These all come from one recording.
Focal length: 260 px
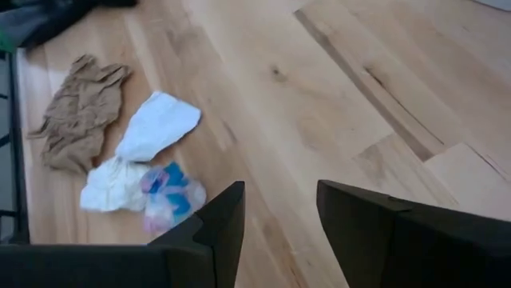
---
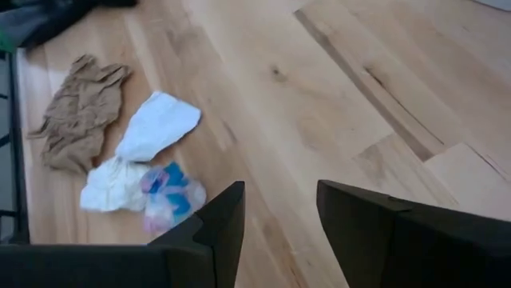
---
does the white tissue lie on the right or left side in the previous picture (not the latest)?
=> left
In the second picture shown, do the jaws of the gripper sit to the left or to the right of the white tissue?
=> right
